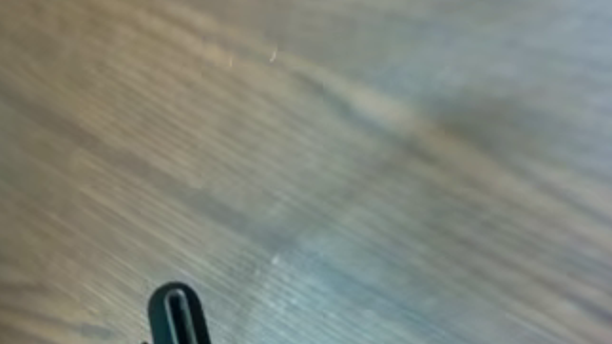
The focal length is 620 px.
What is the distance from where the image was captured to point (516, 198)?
24.2cm

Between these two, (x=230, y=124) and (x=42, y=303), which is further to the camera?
(x=42, y=303)

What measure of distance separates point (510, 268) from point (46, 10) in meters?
0.235

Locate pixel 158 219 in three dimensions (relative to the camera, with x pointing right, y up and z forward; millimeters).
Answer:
(-70, -23, 286)

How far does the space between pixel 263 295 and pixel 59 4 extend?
0.169m

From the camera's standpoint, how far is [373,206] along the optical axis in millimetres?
257

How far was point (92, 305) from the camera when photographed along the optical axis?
1.001ft

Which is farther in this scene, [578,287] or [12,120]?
[12,120]

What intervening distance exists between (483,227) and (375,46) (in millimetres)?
80

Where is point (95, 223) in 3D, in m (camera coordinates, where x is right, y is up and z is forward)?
(-0.105, -0.026, 0.296)

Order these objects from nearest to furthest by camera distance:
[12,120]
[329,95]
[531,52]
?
[531,52] < [329,95] < [12,120]

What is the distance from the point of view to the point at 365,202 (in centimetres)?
25.8

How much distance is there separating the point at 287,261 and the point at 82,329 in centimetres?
12.3

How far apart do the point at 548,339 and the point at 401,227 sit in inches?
2.58

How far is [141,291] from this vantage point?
0.295 m

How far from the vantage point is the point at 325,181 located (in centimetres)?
26.1

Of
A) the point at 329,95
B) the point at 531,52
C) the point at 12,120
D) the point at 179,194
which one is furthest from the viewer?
the point at 12,120

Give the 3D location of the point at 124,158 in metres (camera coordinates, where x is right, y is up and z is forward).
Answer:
(-0.087, 0.006, 0.286)

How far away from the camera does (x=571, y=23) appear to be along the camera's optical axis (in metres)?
0.228

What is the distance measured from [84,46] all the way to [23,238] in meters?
0.110

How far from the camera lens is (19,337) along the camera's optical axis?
0.323 m

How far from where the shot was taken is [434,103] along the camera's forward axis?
0.244 metres
